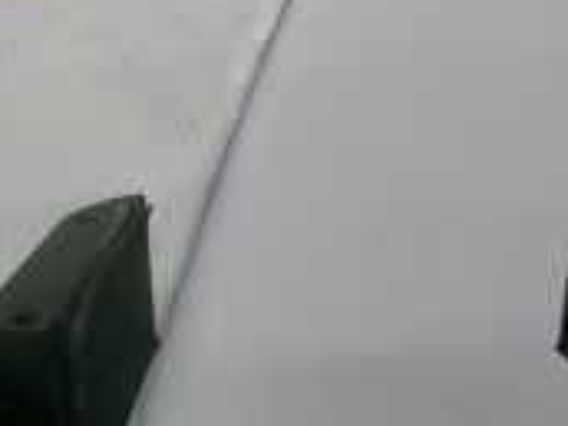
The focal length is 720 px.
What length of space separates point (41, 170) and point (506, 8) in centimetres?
21.5

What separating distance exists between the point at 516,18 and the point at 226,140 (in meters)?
0.14

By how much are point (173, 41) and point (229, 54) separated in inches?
1.49

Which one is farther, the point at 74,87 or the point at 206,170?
the point at 74,87

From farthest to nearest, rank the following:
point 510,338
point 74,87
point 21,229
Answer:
1. point 74,87
2. point 21,229
3. point 510,338

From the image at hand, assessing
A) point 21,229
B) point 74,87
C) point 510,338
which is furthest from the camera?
point 74,87

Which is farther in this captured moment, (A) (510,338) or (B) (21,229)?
(B) (21,229)

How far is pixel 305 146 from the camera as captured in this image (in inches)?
10.68

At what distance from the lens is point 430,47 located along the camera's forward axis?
30.9cm

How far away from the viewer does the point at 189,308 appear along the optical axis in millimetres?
217

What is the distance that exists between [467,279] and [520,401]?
4.3cm

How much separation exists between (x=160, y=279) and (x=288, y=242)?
42 mm

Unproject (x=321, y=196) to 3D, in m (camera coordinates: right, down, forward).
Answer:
(0.013, -0.006, 0.246)

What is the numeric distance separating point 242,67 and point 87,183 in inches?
3.59

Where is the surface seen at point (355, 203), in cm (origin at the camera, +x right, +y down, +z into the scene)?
(2.4, -0.3, 24.0)

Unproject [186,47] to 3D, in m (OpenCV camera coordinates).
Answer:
(-0.047, -0.080, 0.353)

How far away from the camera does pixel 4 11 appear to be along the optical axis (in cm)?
43.9

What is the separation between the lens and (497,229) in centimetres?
21.6

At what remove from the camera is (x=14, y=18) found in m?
0.43

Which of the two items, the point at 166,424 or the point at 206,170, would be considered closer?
the point at 166,424

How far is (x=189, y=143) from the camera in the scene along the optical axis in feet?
0.94

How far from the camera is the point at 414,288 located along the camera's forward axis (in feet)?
0.67

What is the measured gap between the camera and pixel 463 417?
0.17 meters
